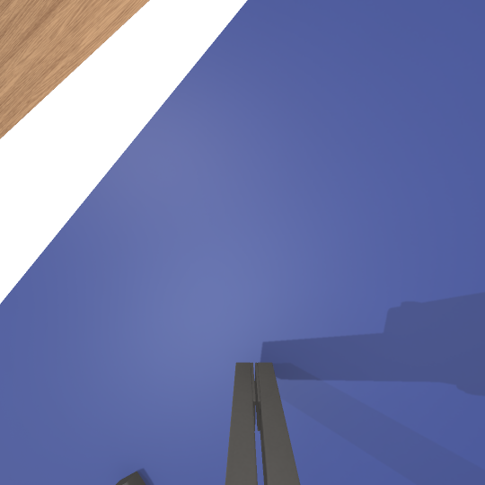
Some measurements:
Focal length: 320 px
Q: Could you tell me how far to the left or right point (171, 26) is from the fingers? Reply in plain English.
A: About 1.1 inches to the left, I think.
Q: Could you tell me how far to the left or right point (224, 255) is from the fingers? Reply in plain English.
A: About 0.4 inches to the left, I think.
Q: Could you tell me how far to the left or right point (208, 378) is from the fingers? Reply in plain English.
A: About 0.7 inches to the left, I think.
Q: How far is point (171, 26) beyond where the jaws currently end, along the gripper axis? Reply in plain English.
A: Looks like 1.5 inches.
